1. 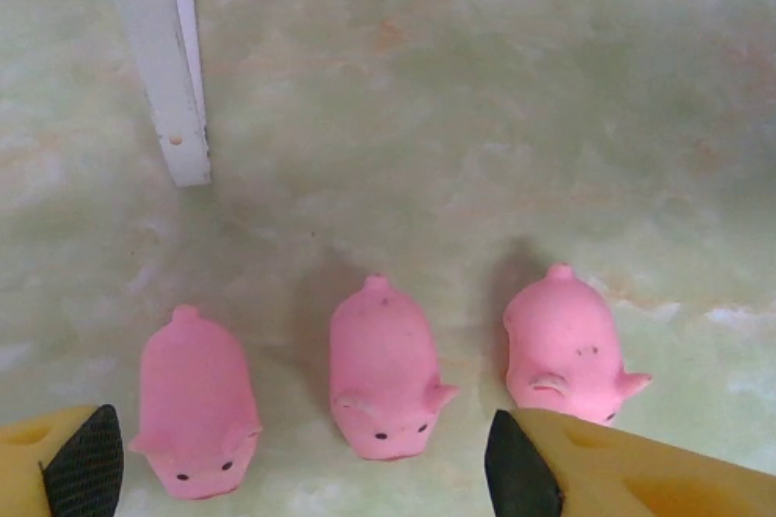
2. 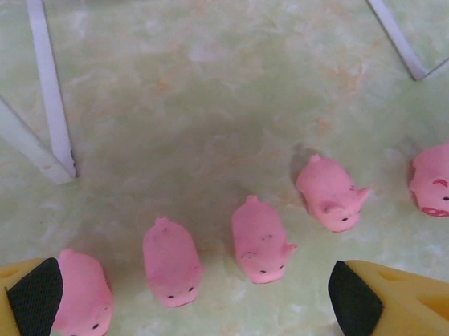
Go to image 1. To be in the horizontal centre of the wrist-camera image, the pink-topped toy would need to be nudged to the right.
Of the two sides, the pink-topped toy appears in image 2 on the right.
